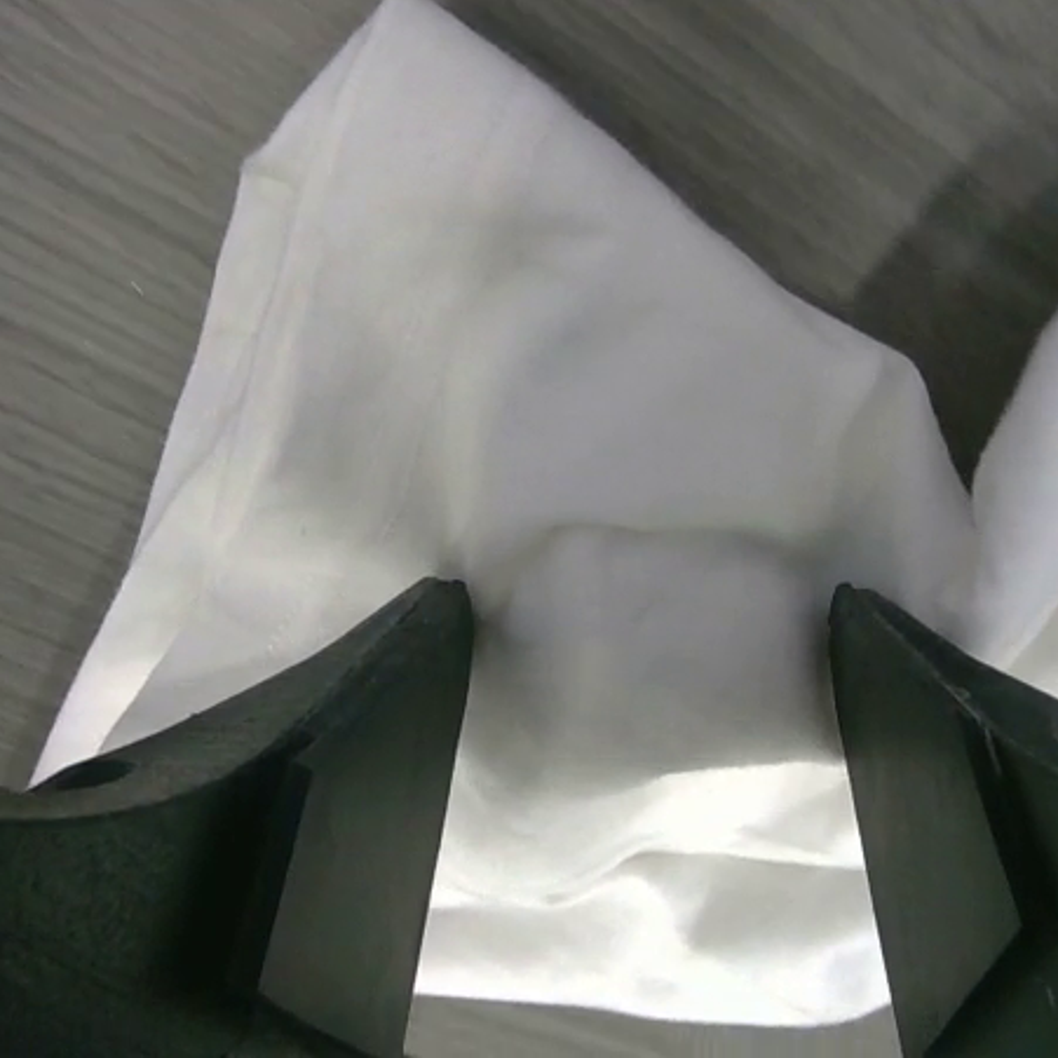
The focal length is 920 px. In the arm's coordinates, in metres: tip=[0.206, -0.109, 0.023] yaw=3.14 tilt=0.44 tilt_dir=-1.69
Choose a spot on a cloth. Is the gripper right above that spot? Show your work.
Cloth: at (486, 367)
Where the gripper would land: (647, 612)
Gap right in the picture ≈ -0.022 m
Gap up in the picture ≈ 0.041 m
Picture right, in the arm's axes = (cos(yaw), sin(yaw)) = (cos(3.14), sin(3.14)) = (-1.000, 0.002)
Picture up, in the arm's axes = (-sin(yaw), cos(yaw)) = (-0.002, -1.000)
Move = gap right * picture right + gap up * picture up = -0.022 * (-1.000, 0.002) + 0.041 * (-0.002, -1.000) = (0.022, -0.041) m
New position = tip + move = (0.206, -0.109) + (0.022, -0.041) = (0.228, -0.150) m
Distance to move = sqrt(0.022^2 + (-0.041)^2) = 0.047 m
Lined up (within 0.02 m)? 0.047 >= 0.02, so no
